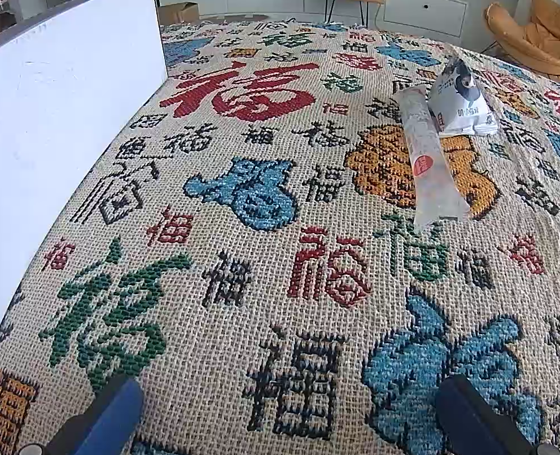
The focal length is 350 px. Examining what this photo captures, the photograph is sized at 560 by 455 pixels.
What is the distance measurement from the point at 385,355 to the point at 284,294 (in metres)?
0.044

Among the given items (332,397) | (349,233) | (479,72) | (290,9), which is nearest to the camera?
(332,397)

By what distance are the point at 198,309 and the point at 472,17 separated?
280.9cm

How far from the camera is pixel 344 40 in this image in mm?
360

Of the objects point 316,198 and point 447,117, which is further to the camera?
point 447,117

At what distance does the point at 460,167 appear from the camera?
0.188 m

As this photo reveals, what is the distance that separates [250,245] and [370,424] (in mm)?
86

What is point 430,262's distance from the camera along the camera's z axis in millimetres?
140

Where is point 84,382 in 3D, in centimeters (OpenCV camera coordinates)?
(-7.3, 5.4, 10.5)

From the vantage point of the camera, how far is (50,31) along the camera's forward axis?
0.428ft

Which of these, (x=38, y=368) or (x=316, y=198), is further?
(x=316, y=198)

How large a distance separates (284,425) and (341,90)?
0.239 metres

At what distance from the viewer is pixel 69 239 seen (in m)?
0.155

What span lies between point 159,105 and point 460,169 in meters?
0.218

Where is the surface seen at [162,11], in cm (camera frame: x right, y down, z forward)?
(-87.3, -166.3, 215.0)

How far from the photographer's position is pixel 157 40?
0.253 meters

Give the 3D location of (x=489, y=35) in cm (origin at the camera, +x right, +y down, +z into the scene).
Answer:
(151.6, -150.9, 196.8)

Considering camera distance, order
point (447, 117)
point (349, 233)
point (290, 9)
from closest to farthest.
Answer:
1. point (349, 233)
2. point (447, 117)
3. point (290, 9)

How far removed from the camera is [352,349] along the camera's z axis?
0.114 m

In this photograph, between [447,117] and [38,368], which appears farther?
[447,117]

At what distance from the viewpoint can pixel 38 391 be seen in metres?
0.100

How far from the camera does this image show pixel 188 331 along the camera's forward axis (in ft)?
0.391

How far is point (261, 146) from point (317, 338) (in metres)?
0.121
